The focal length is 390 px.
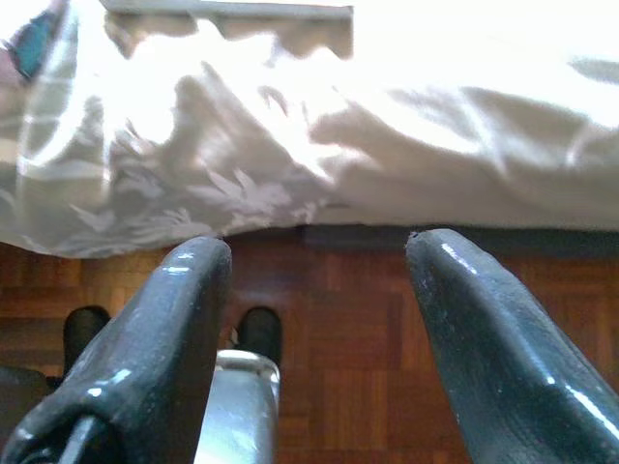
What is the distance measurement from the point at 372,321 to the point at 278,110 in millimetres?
506

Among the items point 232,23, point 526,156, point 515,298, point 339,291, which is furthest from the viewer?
point 339,291

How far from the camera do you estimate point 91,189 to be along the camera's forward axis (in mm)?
281

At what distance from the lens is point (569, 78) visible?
0.779 ft

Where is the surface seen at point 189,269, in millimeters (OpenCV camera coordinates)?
(-23, 8, 75)

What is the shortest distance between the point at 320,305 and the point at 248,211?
385mm

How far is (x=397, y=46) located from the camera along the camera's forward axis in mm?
232

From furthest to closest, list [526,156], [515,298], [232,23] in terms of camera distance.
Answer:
1. [526,156]
2. [232,23]
3. [515,298]

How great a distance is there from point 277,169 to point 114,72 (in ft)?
0.39

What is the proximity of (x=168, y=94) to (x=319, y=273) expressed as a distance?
47.7 centimetres

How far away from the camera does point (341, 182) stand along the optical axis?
28.2cm

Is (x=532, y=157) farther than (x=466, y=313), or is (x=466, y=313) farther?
(x=532, y=157)

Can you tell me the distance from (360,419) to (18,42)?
2.207ft

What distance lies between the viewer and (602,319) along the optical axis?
27.17 inches

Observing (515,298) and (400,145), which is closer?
(515,298)

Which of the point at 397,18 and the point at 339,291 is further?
the point at 339,291

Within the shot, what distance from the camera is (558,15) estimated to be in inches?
9.00

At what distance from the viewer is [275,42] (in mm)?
230

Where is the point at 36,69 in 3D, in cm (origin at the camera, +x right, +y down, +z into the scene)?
(-16.5, -9.8, 23.5)

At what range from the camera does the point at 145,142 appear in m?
0.25

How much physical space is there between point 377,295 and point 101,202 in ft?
1.61

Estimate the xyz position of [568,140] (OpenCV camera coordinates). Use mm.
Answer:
(181, -61, 261)

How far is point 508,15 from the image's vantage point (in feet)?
0.75
